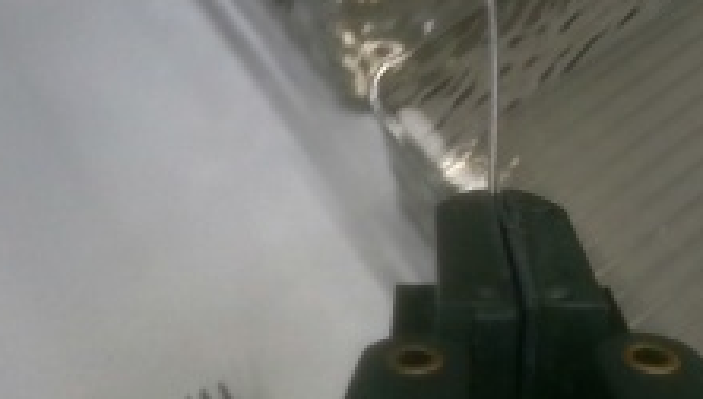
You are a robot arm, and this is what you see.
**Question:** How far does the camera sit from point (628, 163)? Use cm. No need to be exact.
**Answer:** 25 centimetres

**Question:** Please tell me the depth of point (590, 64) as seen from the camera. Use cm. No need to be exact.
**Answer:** 26 centimetres

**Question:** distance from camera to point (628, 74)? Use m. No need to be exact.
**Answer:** 0.26 metres

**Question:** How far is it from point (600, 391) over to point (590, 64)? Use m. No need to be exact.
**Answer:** 0.22 metres

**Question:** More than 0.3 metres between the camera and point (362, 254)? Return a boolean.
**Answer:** false

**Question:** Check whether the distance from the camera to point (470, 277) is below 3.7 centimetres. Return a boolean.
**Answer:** false

